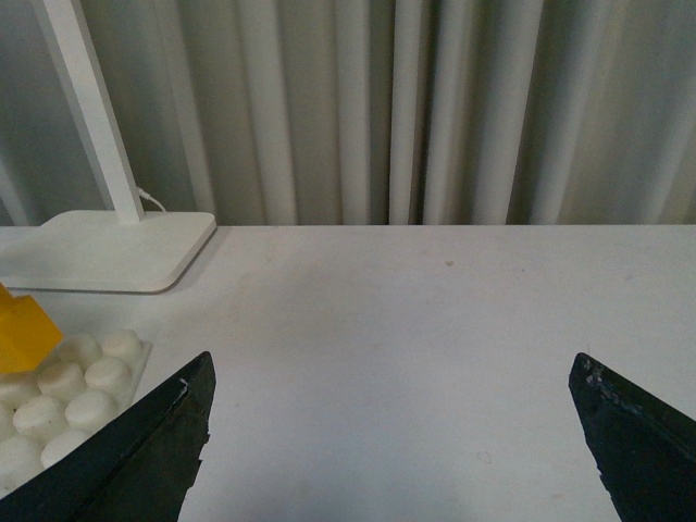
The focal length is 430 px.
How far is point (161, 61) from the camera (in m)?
0.514
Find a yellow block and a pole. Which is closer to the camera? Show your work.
Yellow block: at (22, 327), depth ~ 25.3 cm
Pole: at (88, 109), depth ~ 46.2 cm
Compare the depths: 25.3 < 46.2
Closer: yellow block
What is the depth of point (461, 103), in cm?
50.5
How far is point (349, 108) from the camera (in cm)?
51.7
